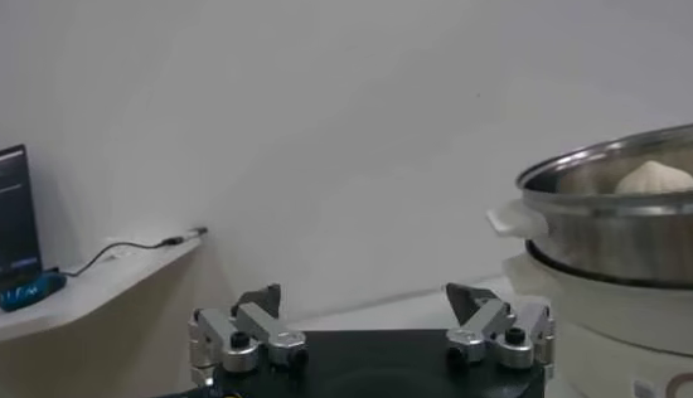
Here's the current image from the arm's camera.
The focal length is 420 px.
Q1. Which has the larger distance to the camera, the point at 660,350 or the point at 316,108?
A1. the point at 316,108

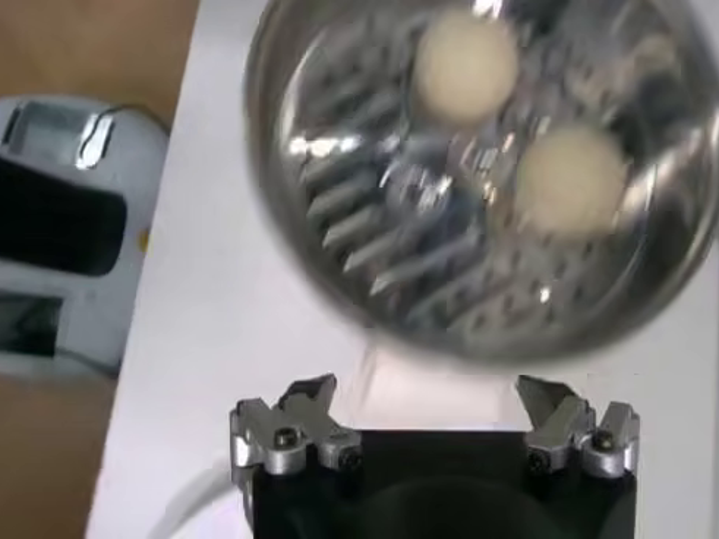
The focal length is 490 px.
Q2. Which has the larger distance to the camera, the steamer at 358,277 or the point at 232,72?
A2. the point at 232,72

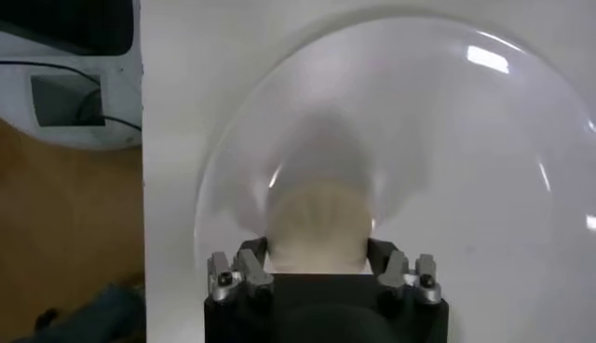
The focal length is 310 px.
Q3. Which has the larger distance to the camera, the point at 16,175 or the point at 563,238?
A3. the point at 16,175

